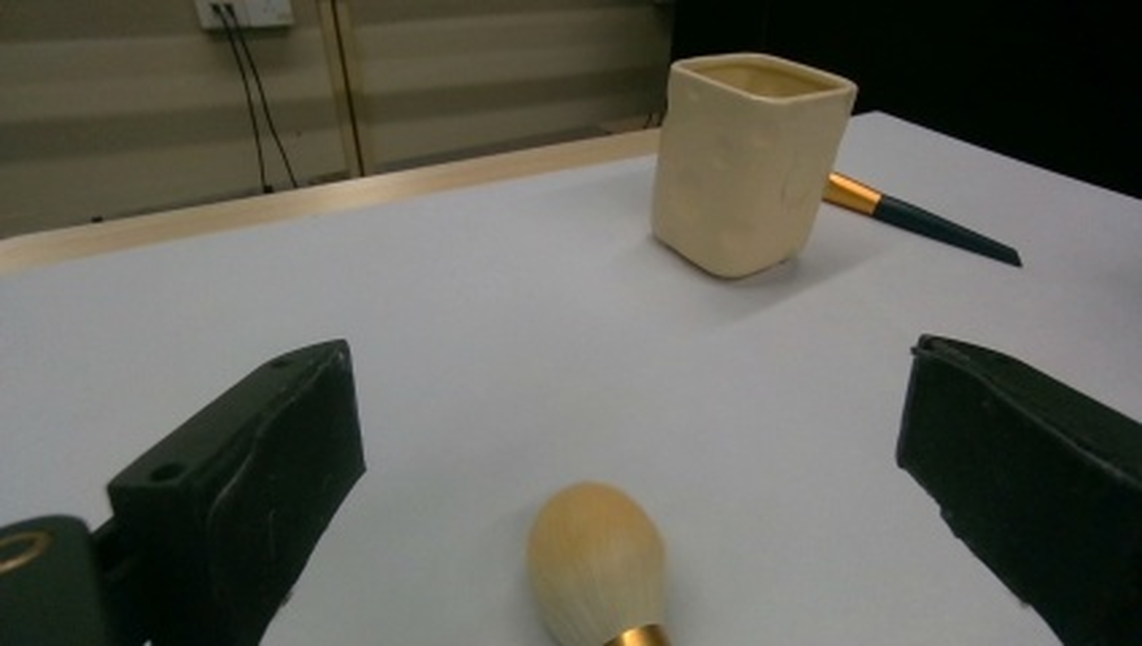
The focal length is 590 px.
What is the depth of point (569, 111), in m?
1.730
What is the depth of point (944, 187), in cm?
48.4
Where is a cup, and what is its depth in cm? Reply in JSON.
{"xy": [758, 114], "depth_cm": 28.6}
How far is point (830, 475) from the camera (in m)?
0.239
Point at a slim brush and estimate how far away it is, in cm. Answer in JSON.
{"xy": [596, 553], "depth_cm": 16.4}
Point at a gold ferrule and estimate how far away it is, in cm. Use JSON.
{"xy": [847, 192], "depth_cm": 43.6}
